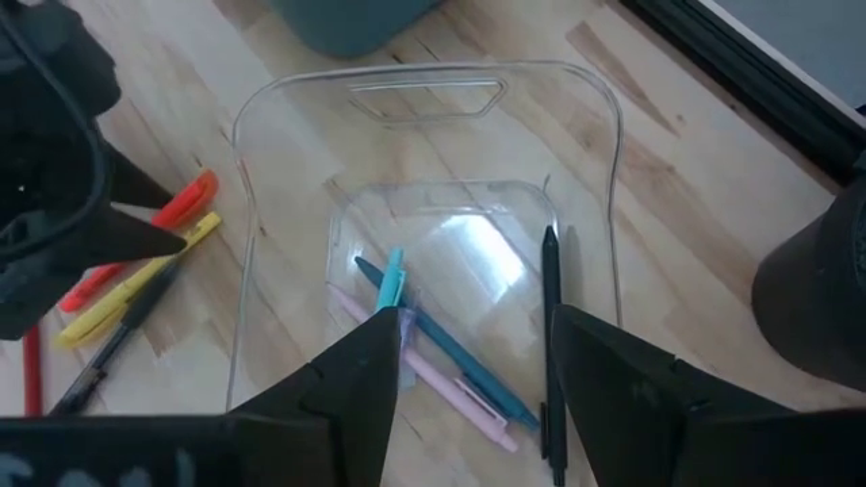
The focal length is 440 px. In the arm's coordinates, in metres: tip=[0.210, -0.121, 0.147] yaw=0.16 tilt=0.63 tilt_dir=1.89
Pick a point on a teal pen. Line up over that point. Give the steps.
Teal pen: at (491, 387)
Spot straight below the gripper: (482, 346)
Gap right in the picture ≈ 0.004 m
Gap up in the picture ≈ -0.023 m
Picture right, in the arm's axes = (cos(yaw), sin(yaw)) = (cos(0.16), sin(0.16)) = (0.987, 0.159)
Picture up, in the arm's axes = (-sin(yaw), cos(yaw)) = (-0.159, 0.987)
Move = gap right × picture right + gap up × picture up = 0.004 × (0.987, 0.159) + (-0.023) × (-0.159, 0.987) = (0.008, -0.022) m
New position = tip + move = (0.210, -0.121) + (0.008, -0.022) = (0.218, -0.143) m
Distance to move = √(0.008² + (-0.022)²) = 0.023 m
Lined up already (within 0.02 m)? 0.023 ≥ 0.02, so no
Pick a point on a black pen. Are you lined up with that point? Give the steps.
Black pen: at (73, 401)
Spot straight below the gripper: (482, 346)
Gap right in the picture ≈ -0.263 m
Gap up in the picture ≈ -0.036 m
Picture right, in the arm's axes = (cos(yaw), sin(yaw)) = (cos(0.16), sin(0.16)) = (0.987, 0.159)
Picture up, in the arm's axes = (-sin(yaw), cos(yaw)) = (-0.159, 0.987)
Move = gap right × picture right + gap up × picture up = -0.263 × (0.987, 0.159) + (-0.036) × (-0.159, 0.987) = (-0.254, -0.077) m
New position = tip + move = (0.210, -0.121) + (-0.254, -0.077) = (-0.044, -0.198) m
Distance to move = √((-0.254)² + (-0.077)²) = 0.265 m
Lined up (within 0.02 m)? 0.265 ≥ 0.02, so no
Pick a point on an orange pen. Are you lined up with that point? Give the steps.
Orange pen: at (187, 203)
Spot straight below the gripper: (482, 346)
Gap right in the picture ≈ -0.204 m
Gap up in the picture ≈ 0.097 m
Picture right, in the arm's axes = (cos(yaw), sin(yaw)) = (cos(0.16), sin(0.16)) = (0.987, 0.159)
Picture up, in the arm's axes = (-sin(yaw), cos(yaw)) = (-0.159, 0.987)
Move = gap right × picture right + gap up × picture up = -0.204 × (0.987, 0.159) + 0.097 × (-0.159, 0.987) = (-0.217, 0.063) m
New position = tip + move = (0.210, -0.121) + (-0.217, 0.063) = (-0.007, -0.058) m
Distance to move = √((-0.217)² + 0.063²) = 0.226 m
Lined up (within 0.02 m)? 0.226 ≥ 0.02, so no
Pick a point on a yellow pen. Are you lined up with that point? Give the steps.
Yellow pen: at (100, 317)
Spot straight below the gripper: (482, 346)
Gap right in the picture ≈ -0.251 m
Gap up in the picture ≈ 0.017 m
Picture right, in the arm's axes = (cos(yaw), sin(yaw)) = (cos(0.16), sin(0.16)) = (0.987, 0.159)
Picture up, in the arm's axes = (-sin(yaw), cos(yaw)) = (-0.159, 0.987)
Move = gap right × picture right + gap up × picture up = -0.251 × (0.987, 0.159) + 0.017 × (-0.159, 0.987) = (-0.250, -0.023) m
New position = tip + move = (0.210, -0.121) + (-0.250, -0.023) = (-0.040, -0.144) m
Distance to move = √((-0.250)² + (-0.023)²) = 0.251 m
Lined up (within 0.02 m)? 0.251 ≥ 0.02, so no
